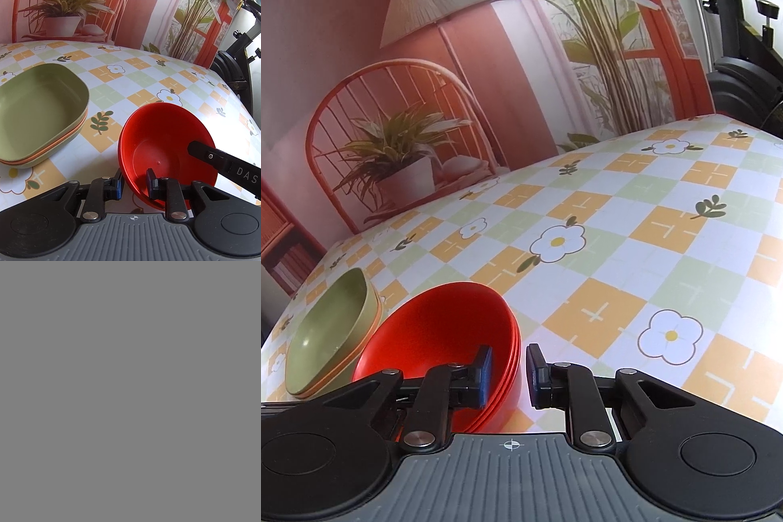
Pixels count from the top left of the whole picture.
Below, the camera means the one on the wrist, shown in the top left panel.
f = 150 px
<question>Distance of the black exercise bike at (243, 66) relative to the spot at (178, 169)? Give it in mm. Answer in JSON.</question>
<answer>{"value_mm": 750}</answer>
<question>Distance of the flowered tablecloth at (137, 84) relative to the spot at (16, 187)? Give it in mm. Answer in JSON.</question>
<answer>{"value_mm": 281}</answer>
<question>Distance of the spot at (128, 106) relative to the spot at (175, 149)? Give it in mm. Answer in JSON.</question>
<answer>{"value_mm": 115}</answer>
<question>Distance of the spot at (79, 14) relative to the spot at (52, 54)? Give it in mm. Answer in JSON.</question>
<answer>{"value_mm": 232}</answer>
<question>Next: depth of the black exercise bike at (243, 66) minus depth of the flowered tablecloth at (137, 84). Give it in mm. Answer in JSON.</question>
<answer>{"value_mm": 252}</answer>
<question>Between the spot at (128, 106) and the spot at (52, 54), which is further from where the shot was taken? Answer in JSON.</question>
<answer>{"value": "spot at (52, 54)"}</answer>
